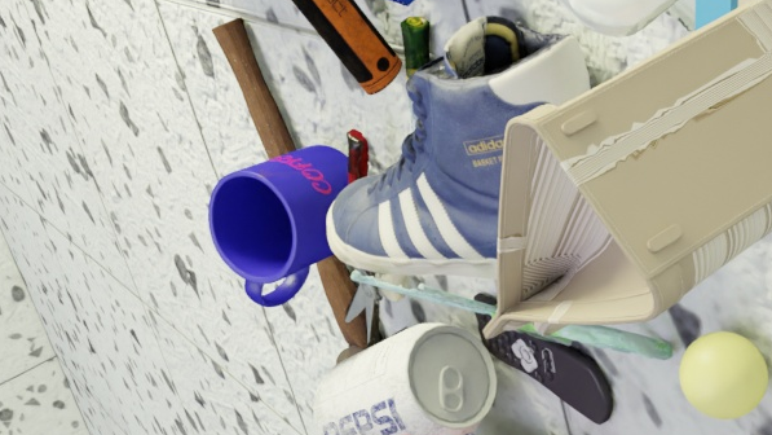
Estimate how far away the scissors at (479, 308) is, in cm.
62.0
